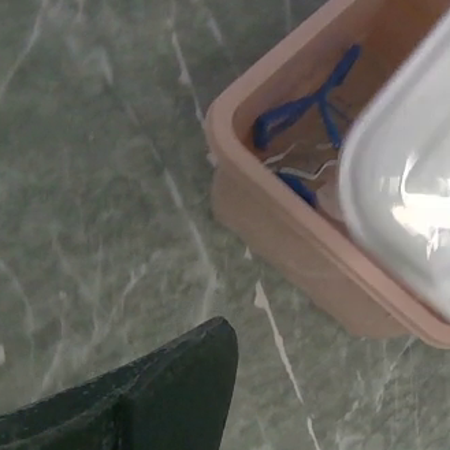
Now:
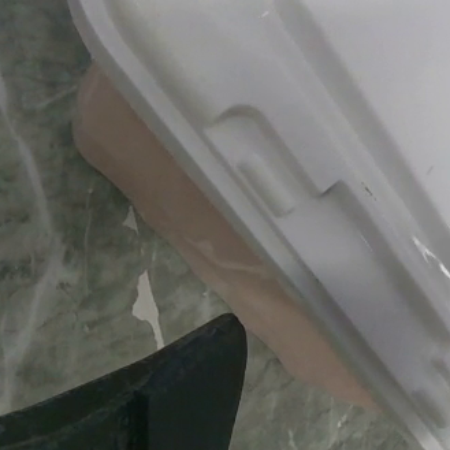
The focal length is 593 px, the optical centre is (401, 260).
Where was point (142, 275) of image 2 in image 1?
[257, 283]
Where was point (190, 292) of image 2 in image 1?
[285, 290]
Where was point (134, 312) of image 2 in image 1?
[255, 303]
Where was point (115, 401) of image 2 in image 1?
on the gripper
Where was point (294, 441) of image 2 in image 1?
[361, 377]
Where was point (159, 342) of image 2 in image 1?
[271, 319]
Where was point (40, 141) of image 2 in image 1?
[198, 219]
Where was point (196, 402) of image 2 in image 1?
on the gripper
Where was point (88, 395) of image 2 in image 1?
on the gripper
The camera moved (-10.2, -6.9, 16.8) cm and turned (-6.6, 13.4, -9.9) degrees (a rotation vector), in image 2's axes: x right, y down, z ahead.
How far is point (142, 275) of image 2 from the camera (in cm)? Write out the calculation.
Same point in image 1: (257, 283)
Lens distortion: small
Corrected for the turn = (257, 283) rotated by (6.6, -13.4, 9.9) degrees = (102, 173)
Parallax in y = 173 - 275 = -102 px
Pixels from centre = 173 - 260 = -87 px
Depth = (focal length * move down - pixels from centre * move ahead) / parallax = (593 * (-6.9) - (-87) * 16.8) / (-102) = (-4091.7 - (-1461.6)) / (-102) = -2630.1 / (-102) = 25.8 cm
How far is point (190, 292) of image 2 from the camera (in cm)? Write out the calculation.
Same point in image 1: (285, 290)
Lens distortion: small
Corrected for the turn = (285, 290) rotated by (6.6, -13.4, 9.9) degrees = (133, 187)
Parallax in y = 187 - 292 = -105 px
Pixels from centre = 187 - 260 = -73 px
Depth = (focal length * move down - pixels from centre * move ahead) / parallax = (593 * (-6.9) - (-73) * 16.8) / (-105) = (-4091.7 - (-1226.4)) / (-105) = -2865.3 / (-105) = 27.3 cm
